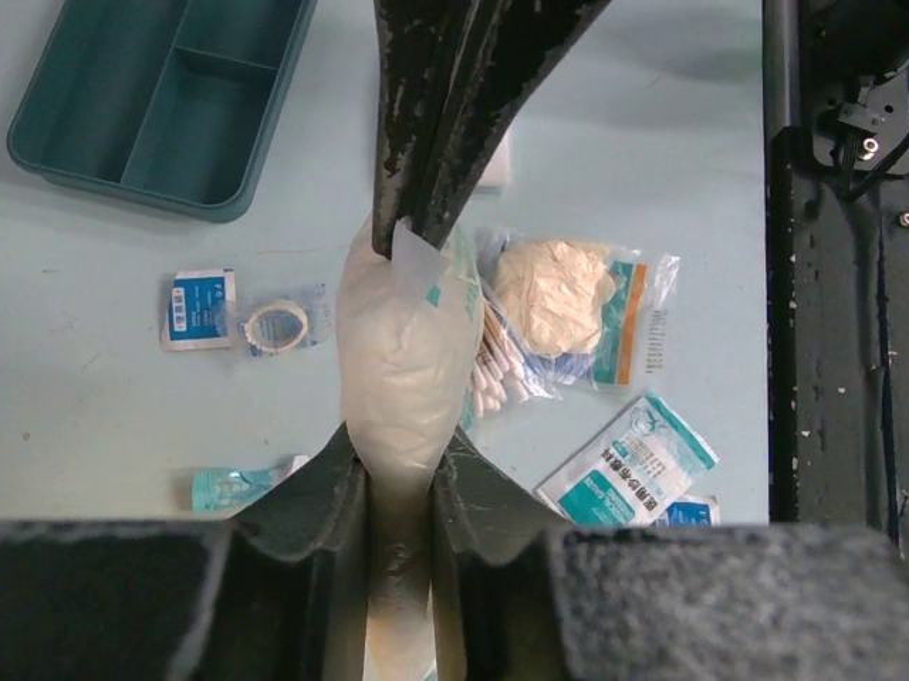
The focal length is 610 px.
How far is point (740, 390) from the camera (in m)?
0.386
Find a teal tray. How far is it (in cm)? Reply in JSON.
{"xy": [142, 126], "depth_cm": 38.6}
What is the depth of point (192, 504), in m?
0.351
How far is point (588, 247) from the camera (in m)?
0.394
